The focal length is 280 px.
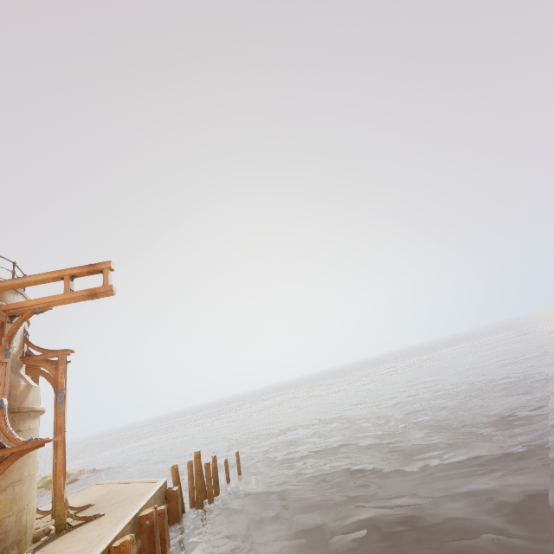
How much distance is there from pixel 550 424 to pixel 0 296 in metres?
21.4

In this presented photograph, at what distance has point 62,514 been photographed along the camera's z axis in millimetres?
7715

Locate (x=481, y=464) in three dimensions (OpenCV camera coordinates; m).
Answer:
(7.63, 6.99, 10.33)

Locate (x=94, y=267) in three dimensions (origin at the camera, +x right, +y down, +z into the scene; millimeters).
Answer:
(-5137, -256, 7809)

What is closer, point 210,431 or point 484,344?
point 210,431

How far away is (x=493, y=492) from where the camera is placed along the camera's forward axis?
27.6 feet

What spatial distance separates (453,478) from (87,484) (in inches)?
1220

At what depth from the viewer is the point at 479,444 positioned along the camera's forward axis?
12125mm

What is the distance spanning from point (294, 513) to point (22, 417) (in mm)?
9636

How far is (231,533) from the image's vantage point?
33.8ft

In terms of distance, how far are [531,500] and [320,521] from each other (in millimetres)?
6194

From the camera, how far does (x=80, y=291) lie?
24.7ft

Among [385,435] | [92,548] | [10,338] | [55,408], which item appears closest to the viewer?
[92,548]

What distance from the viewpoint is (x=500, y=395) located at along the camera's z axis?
62.7 ft

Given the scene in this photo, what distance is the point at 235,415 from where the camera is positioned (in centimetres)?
6266

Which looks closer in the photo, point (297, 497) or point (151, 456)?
point (297, 497)

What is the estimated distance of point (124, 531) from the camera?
6.78 m

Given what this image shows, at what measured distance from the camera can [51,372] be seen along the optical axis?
894 centimetres

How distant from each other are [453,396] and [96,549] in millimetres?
24970

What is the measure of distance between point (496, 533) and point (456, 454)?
557 centimetres

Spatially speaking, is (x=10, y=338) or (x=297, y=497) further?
(x=297, y=497)

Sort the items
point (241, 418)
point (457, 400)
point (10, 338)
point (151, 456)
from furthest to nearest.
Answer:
1. point (241, 418)
2. point (151, 456)
3. point (457, 400)
4. point (10, 338)

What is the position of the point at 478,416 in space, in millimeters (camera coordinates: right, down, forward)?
(11523, 8004, 15859)
